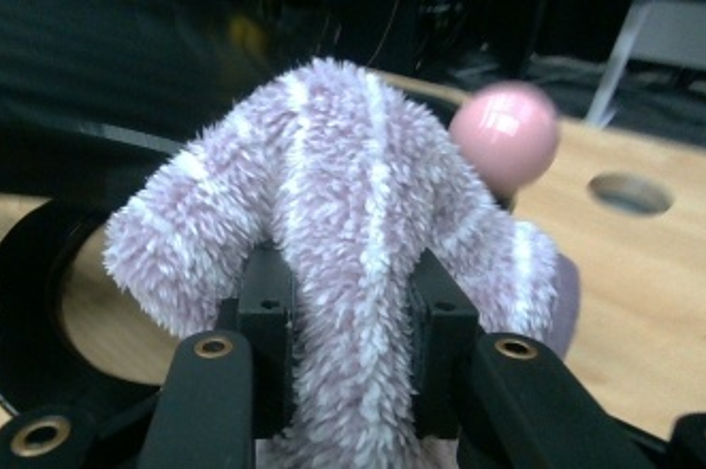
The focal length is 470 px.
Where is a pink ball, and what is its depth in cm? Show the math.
Pixel: (504, 131)
Opposite edges: (478, 91), (543, 173)
Size in the image = √((543 - 478)² + (173 - 91)²) = 105 px
Real size ≈ 3.2 cm
Distance = focal length · real size / size in the image = 470 · 3.2 / 105 = 14.3 cm
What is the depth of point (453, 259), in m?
0.108
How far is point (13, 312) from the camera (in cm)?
25.9
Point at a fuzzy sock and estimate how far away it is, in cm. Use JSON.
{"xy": [353, 265], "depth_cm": 8.6}
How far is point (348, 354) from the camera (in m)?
0.081
